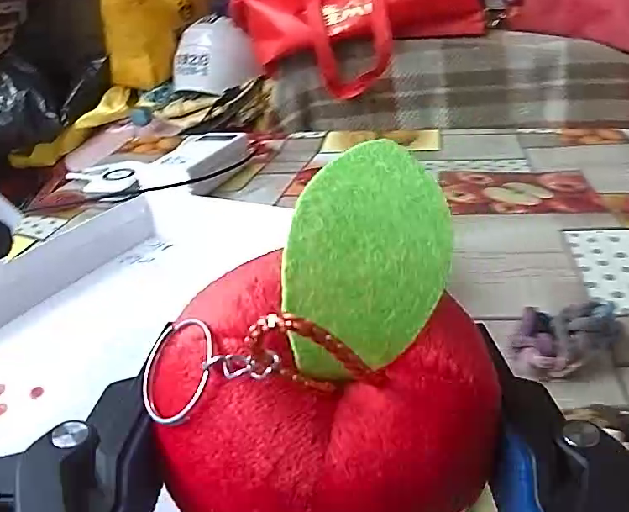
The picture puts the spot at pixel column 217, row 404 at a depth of 0.085 metres.
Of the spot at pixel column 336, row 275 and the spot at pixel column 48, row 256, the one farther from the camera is the spot at pixel column 48, row 256.
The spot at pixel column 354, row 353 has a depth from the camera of 0.084 metres.
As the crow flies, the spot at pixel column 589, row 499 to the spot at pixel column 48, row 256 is 0.400 metres.
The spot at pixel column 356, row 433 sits 0.080 metres from the camera.
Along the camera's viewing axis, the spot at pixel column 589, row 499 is 0.062 metres out.
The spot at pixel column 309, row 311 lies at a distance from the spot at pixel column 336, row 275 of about 0.007 metres.
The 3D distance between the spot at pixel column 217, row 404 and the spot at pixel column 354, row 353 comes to 0.025 metres.
